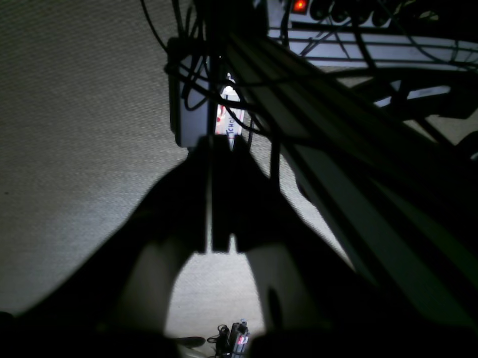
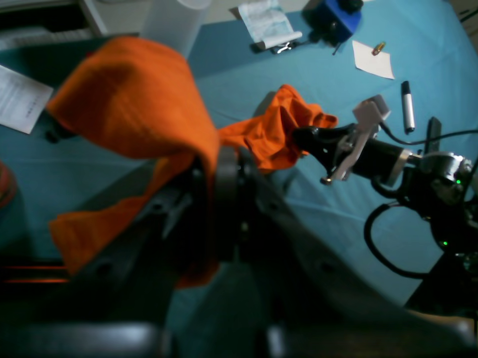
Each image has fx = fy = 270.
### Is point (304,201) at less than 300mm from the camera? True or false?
false

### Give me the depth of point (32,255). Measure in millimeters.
~291mm

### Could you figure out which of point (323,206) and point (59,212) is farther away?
point (323,206)

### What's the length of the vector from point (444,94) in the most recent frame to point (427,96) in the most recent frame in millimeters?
~85mm

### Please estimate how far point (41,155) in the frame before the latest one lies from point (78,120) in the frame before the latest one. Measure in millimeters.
~143mm

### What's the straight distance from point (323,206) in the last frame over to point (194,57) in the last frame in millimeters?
~352mm

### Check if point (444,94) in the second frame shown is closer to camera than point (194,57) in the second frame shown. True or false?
false

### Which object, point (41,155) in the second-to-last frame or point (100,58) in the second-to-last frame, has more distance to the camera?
point (41,155) in the second-to-last frame

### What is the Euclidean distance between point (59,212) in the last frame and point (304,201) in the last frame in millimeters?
~382mm

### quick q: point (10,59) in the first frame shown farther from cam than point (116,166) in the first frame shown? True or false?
false

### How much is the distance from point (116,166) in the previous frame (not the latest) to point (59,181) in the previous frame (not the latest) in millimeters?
~155mm

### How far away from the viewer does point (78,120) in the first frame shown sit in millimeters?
~603mm

